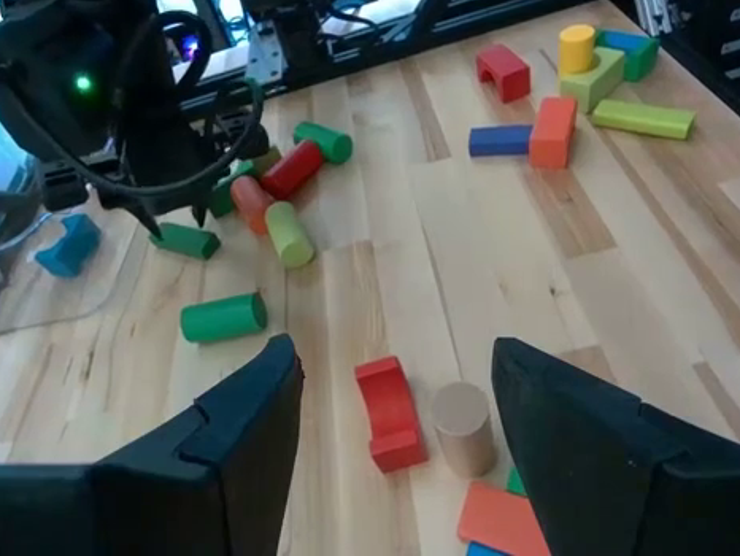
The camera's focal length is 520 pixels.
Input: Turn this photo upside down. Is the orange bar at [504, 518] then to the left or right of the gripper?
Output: Left
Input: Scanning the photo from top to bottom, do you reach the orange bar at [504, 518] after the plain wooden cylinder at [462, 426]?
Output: Yes
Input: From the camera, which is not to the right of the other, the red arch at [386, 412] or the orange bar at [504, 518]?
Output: The red arch
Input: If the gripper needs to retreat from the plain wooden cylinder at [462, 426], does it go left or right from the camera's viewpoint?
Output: Left
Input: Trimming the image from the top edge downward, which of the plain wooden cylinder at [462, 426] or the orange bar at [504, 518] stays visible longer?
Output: The orange bar
